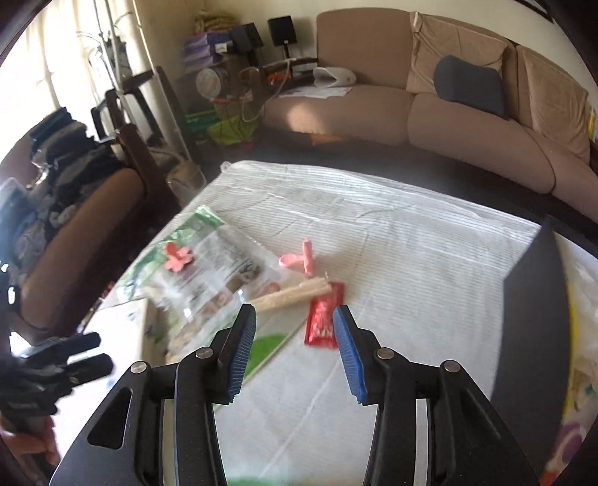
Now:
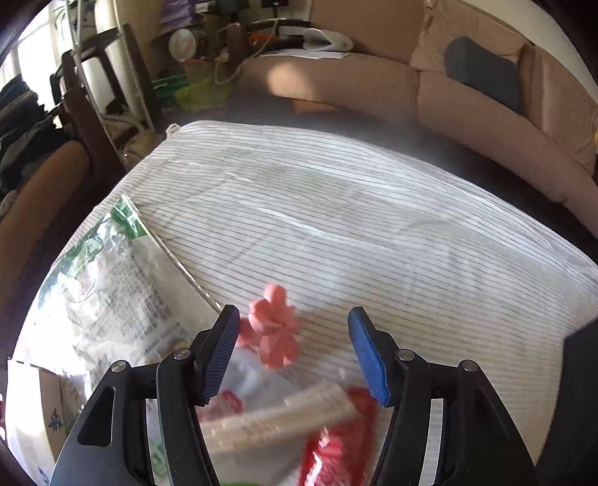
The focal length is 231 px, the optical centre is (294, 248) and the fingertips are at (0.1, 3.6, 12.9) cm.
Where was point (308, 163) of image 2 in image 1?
[314, 186]
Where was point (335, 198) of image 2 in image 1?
[328, 203]
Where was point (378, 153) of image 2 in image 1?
[354, 176]
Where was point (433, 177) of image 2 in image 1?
[388, 186]
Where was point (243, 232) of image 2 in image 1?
[280, 222]
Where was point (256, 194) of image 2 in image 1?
[286, 204]
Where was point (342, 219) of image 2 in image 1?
[332, 213]
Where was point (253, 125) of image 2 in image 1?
[281, 164]
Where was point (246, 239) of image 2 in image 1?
[282, 225]
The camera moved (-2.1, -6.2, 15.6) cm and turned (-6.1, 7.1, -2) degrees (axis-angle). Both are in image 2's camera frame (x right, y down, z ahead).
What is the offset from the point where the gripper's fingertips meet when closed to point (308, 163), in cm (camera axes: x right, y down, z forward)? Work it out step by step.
Match in image 1: (314, 186)
Lens distortion: small
With the camera's turn undone = (314, 186) rotated by (6.1, -7.1, 2) degrees = (288, 159)
Shift in x = 288 - 308 = -20 px
Pixels from centre = 288 - 294 = -6 px
Depth = (focal length * move right - pixels from centre * move ahead) / shift = (231 * (-2.1) - (-6) * 15.6) / (-20) = (-485.1 - (-93.6)) / (-20) = -391.5 / (-20) = 19.6 cm
Right of the camera ≈ 1.3 cm
Down from the camera ≈ -7.6 cm
Offset = (right, down, depth) - fingertips = (1.3, -7.6, 19.6) - (0.1, 3.6, 12.9) = (1.2, -11.2, 6.7) cm
If I closed now, would that point be between the fingertips? no
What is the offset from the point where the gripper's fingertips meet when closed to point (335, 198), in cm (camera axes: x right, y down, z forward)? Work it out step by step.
Match in image 1: (328, 203)
Lens distortion: small
With the camera's turn undone = (328, 203) rotated by (6.1, -7.1, 2) degrees = (302, 178)
Shift in x = 302 - 335 = -33 px
Pixels from centre = 302 - 294 = 8 px
Depth = (focal length * move right - pixels from centre * move ahead) / shift = (231 * (-2.1) - 8 * 15.6) / (-33) = (-485.1 - 124.8) / (-33) = -609.9 / (-33) = 18.5 cm
Right of the camera ≈ 3.4 cm
Down from the camera ≈ -4.1 cm
Offset = (right, down, depth) - fingertips = (3.4, -4.1, 18.5) - (0.1, 3.6, 12.9) = (3.3, -7.7, 5.6) cm
If I closed now, would that point be between the fingertips? no
